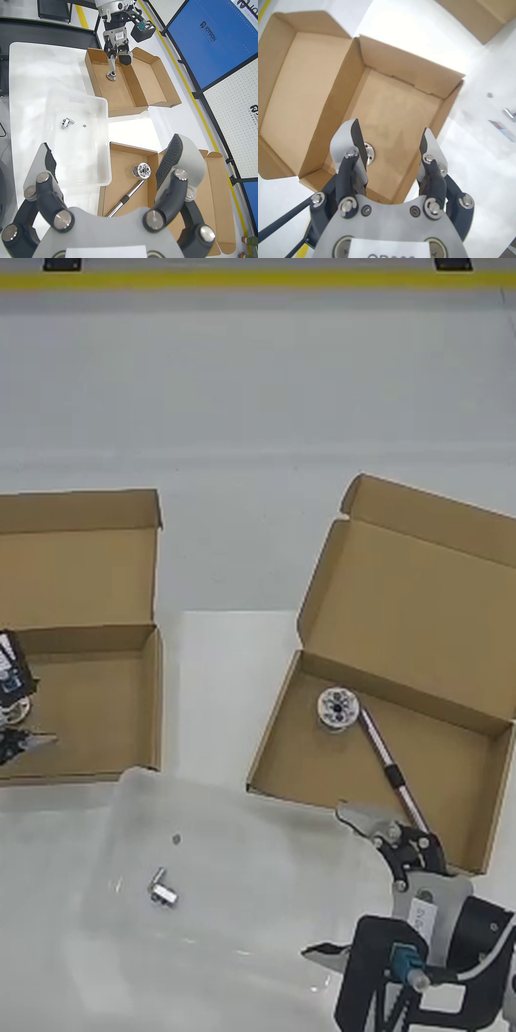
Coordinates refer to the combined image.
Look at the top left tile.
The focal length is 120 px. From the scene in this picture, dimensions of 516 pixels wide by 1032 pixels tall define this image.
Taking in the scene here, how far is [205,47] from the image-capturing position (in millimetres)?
1937

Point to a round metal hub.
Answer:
[141,171]

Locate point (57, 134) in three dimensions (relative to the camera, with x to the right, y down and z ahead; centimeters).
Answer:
(-25.3, 2.3, 40.0)

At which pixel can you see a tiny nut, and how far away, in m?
[84, 125], 0.462 m

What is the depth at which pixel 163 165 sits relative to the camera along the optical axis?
99mm

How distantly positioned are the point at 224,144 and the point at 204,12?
199.2cm

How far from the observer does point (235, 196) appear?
5.643 feet

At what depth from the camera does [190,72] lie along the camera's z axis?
85.17 inches

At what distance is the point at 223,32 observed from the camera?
1.727 m

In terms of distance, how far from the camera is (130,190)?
0.462 m

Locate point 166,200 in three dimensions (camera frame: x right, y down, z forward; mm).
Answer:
(20, 39, 68)

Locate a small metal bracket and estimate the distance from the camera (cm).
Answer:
(67, 122), 41.8 cm

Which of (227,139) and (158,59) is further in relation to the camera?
(227,139)

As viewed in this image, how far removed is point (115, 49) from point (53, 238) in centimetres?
46.6

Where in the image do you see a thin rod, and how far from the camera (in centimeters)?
(125,197), 43.0 centimeters

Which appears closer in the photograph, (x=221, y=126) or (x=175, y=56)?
(x=221, y=126)

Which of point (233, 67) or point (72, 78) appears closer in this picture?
point (72, 78)

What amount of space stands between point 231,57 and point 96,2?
210.8cm

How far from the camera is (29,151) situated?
339mm

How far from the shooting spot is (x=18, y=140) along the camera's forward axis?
1.094 ft

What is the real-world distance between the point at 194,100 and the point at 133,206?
2030mm
